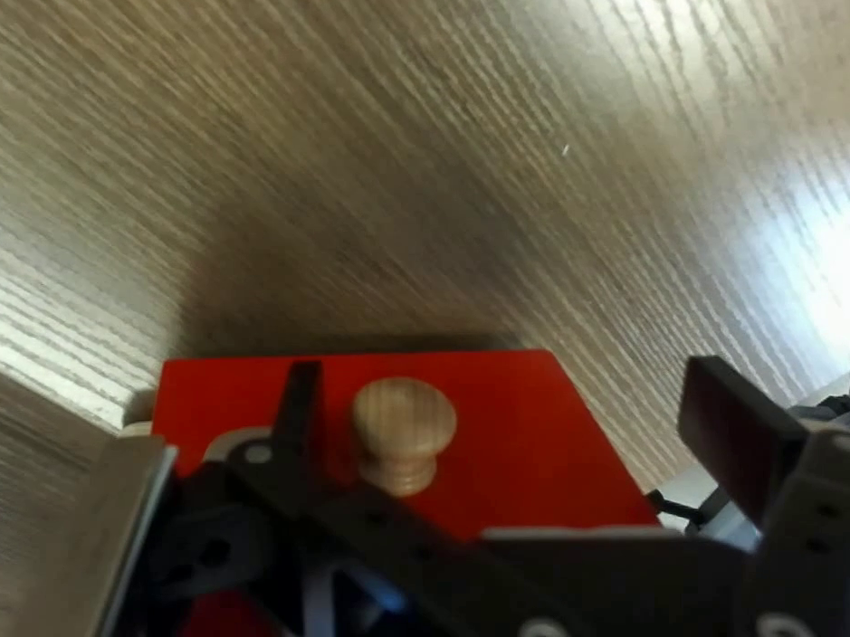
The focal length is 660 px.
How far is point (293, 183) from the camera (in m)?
0.18
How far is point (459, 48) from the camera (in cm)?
16.3
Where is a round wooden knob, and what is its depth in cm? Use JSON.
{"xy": [405, 419], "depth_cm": 15.7}
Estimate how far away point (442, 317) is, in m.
0.21
